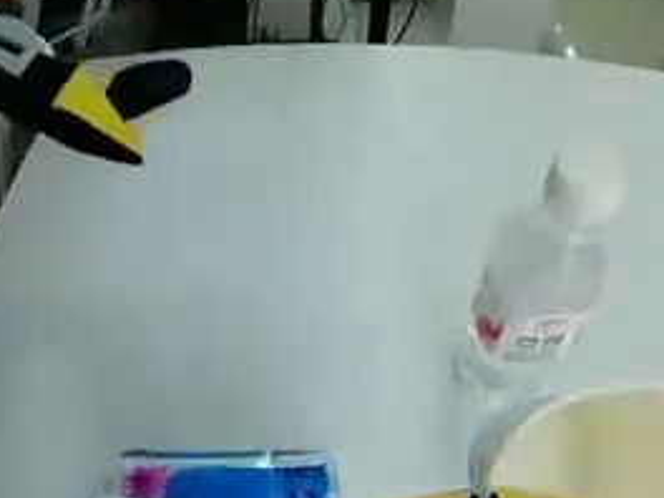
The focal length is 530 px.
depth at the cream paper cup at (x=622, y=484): 11 centimetres
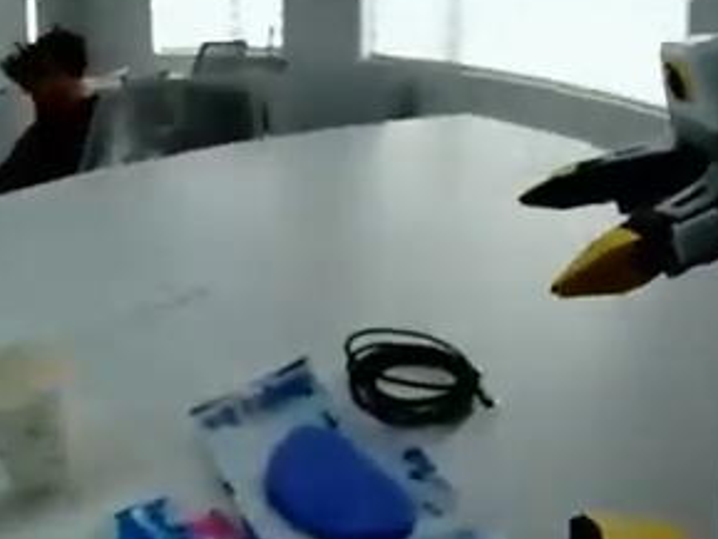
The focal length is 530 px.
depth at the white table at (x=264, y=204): 83 centimetres
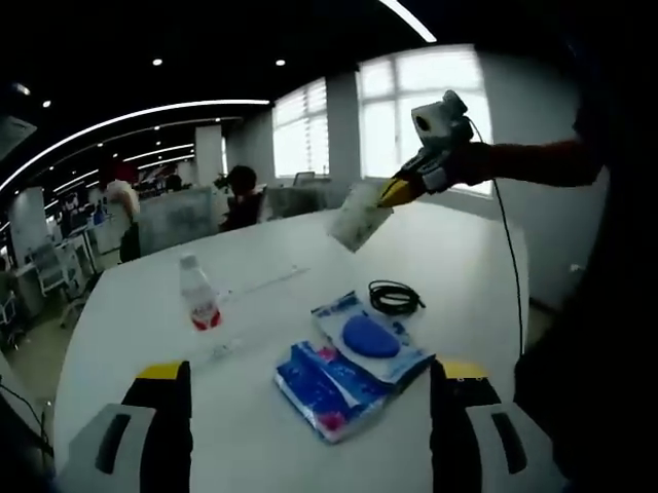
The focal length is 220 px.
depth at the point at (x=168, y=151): 456 centimetres
